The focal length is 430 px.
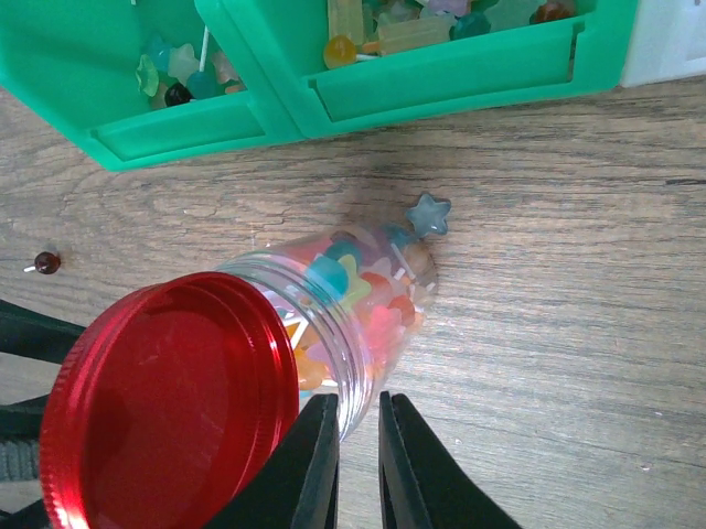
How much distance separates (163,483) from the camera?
0.093m

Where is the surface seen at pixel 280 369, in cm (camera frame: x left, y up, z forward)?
(1.7, -2.6, 10.7)

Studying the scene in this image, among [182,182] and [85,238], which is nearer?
[182,182]

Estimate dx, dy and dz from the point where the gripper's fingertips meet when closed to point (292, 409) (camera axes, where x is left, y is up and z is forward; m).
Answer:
(0.016, -0.001, 0.010)

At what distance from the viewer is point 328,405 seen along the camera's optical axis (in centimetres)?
8.5

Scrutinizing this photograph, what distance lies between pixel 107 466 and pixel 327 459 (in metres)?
0.050

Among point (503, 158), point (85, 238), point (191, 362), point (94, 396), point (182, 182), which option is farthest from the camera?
point (85, 238)

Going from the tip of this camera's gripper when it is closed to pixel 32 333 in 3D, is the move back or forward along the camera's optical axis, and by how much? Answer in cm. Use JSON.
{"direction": "forward", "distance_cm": 2.1}

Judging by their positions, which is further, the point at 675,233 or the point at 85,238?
the point at 85,238

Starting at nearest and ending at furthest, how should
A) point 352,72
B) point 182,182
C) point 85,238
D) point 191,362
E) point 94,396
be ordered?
point 94,396
point 191,362
point 352,72
point 182,182
point 85,238

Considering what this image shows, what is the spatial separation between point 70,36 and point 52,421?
0.206 metres

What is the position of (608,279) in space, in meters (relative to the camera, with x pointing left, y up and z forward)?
(-0.112, -0.007, 0.186)

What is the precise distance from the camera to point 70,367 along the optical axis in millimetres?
79

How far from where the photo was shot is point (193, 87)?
0.749ft

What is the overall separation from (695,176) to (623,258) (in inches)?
1.57

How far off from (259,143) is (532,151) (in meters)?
0.121

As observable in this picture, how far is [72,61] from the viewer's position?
20.6cm

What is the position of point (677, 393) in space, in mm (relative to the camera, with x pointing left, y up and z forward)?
(-142, -56, 185)

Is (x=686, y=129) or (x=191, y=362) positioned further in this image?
(x=686, y=129)

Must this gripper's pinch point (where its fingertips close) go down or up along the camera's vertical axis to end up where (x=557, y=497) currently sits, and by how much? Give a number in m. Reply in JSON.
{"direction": "down", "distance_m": 0.082}

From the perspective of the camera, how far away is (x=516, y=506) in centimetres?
22.1

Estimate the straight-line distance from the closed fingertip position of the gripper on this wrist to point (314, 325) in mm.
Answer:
30

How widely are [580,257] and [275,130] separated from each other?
0.145 meters

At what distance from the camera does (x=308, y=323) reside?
11.6cm

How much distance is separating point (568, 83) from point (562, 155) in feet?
0.136

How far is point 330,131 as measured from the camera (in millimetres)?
182

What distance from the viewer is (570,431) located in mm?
204
